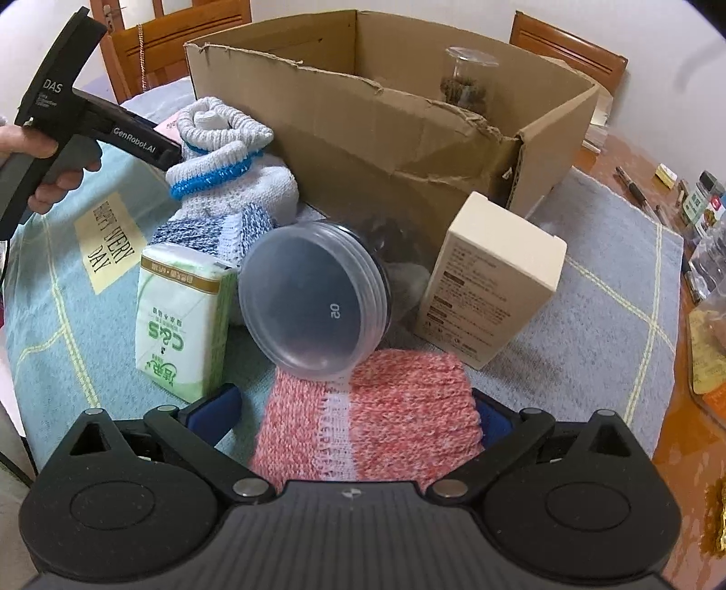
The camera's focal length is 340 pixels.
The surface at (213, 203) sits 167 millimetres from the camera.
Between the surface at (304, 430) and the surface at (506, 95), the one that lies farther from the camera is the surface at (506, 95).
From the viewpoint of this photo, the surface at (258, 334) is 118 millimetres away.
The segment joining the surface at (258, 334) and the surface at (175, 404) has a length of 72 millimetres.
